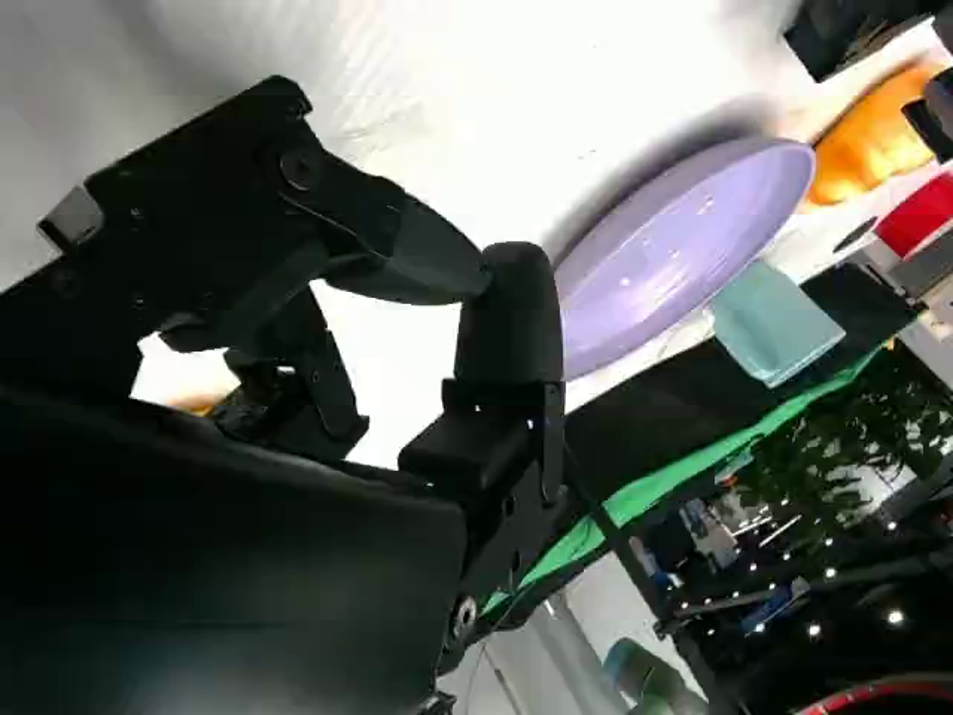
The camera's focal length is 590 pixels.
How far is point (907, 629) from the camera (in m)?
4.20
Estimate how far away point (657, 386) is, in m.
0.99
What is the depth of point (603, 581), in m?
1.75
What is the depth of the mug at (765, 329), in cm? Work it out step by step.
Real size: about 8.4 cm
Endpoints: (735, 360), (803, 293)
Apparent size = sqrt((803 - 735)^2 + (360 - 293)^2) = 95 px
Depth = focal length * real size / apparent size = 590 * 8.4 / 95 = 52.2 cm
